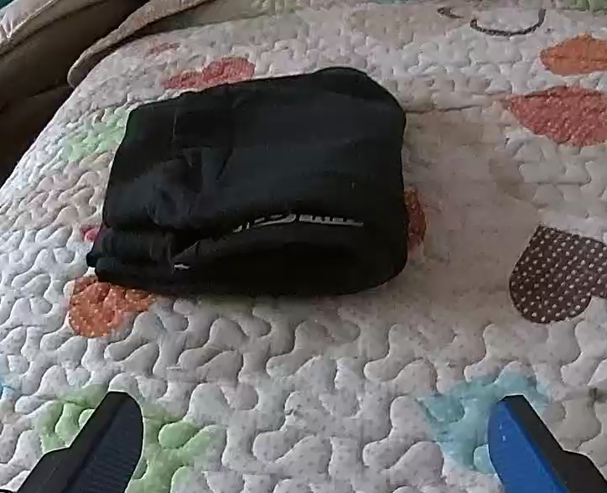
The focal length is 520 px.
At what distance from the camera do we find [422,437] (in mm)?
208

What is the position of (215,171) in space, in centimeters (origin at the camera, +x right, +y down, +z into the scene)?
(-5.1, -4.3, 29.0)

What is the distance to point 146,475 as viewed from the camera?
209 mm

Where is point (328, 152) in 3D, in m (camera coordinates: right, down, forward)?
(0.013, -0.051, 0.276)

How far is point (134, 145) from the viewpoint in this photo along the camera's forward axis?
0.31 metres

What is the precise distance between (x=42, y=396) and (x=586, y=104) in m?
0.43

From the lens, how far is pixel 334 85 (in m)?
0.34

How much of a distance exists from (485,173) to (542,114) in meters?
0.08

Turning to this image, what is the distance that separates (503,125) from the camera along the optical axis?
1.173ft

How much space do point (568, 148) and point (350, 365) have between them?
223 mm

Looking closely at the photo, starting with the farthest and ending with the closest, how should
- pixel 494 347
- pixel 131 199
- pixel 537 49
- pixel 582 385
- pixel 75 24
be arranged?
pixel 75 24
pixel 537 49
pixel 131 199
pixel 494 347
pixel 582 385

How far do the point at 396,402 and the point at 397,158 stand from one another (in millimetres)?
133

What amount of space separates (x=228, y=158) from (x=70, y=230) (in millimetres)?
136

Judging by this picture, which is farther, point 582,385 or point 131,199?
point 131,199

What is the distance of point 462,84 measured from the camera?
1.307ft

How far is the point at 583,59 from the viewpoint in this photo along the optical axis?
40.2cm

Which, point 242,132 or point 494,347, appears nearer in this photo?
point 494,347

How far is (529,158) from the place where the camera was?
328mm

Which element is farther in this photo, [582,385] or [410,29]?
[410,29]

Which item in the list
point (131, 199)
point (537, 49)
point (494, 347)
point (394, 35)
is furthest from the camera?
point (394, 35)

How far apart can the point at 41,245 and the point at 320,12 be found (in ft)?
1.33

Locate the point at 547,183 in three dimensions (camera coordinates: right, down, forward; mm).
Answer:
(159, -42, 309)

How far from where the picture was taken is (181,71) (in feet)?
1.65
